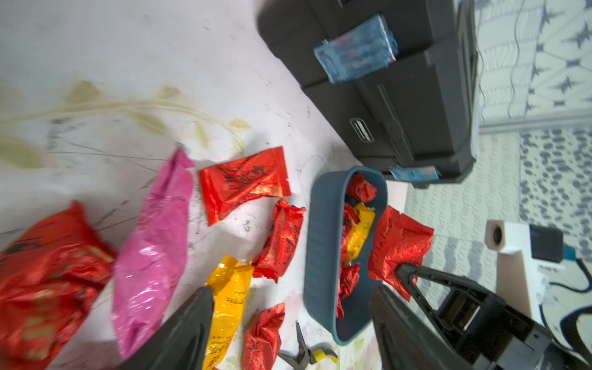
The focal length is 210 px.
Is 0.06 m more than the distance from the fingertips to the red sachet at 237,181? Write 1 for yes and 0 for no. 0
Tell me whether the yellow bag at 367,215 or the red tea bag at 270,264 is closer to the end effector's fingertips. red tea bag
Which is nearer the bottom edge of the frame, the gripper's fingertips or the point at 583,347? the point at 583,347
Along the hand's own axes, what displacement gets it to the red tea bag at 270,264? left by 0.025 m, then down by 0.101 m, then forward by 0.111 m
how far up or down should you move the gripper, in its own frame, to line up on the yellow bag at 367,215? down by 0.133 m
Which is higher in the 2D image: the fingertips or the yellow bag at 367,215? the yellow bag at 367,215
